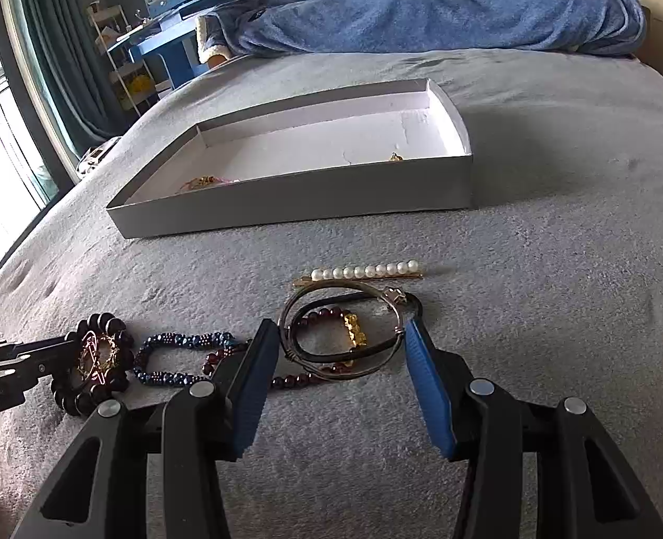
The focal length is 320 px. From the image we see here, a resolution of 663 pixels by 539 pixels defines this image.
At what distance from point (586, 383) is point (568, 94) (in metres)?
0.42

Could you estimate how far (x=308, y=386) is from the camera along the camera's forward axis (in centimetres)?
13.3

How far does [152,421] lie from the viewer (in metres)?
0.07

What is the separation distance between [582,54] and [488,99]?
59.7cm

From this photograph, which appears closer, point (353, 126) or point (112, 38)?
point (353, 126)

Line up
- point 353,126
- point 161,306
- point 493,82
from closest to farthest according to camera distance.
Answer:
point 161,306 → point 353,126 → point 493,82

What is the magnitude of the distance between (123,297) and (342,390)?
0.18 m

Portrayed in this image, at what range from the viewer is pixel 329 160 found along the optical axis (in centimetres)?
26.5

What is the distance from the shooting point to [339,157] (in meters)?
0.27

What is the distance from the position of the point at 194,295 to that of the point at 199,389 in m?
0.12

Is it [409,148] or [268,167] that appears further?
[268,167]

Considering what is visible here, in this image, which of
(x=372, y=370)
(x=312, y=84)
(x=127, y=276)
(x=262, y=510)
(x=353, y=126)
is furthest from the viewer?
(x=312, y=84)

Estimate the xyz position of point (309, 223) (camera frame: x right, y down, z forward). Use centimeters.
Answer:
(-1.5, -3.0, 21.1)

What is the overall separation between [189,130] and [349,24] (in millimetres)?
673

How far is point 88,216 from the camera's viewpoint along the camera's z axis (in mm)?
330

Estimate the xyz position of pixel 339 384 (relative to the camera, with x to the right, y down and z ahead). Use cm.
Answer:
(0.3, 4.9, 13.1)

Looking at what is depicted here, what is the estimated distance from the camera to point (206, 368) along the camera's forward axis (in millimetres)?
148

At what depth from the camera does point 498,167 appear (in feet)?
0.70

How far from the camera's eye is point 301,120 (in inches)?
13.34

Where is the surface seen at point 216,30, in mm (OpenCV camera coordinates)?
(-375, -751, 774)

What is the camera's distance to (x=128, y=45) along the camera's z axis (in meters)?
1.18

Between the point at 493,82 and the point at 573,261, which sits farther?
the point at 493,82

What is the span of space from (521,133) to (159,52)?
191.7 cm
